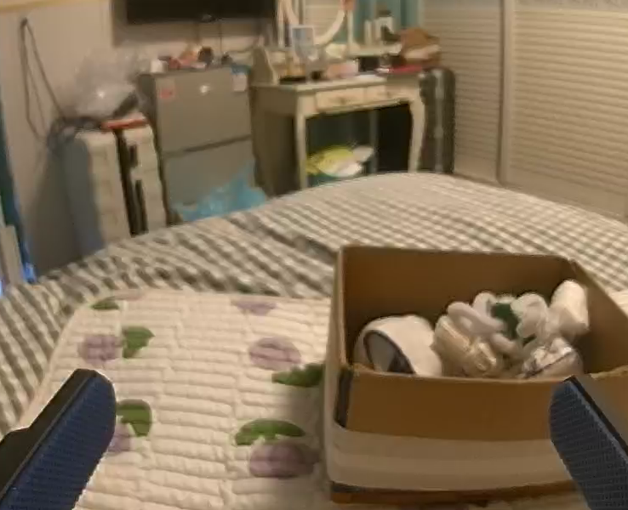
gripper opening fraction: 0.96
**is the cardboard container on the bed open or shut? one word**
Open

**Can you tell how far the spot at x=596, y=138 is from the camera? Report lengths in feet.**
7.2 ft

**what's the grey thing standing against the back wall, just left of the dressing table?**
a small two-door fridge

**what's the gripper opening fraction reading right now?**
0.96

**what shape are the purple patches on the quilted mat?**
They're roughly oval.

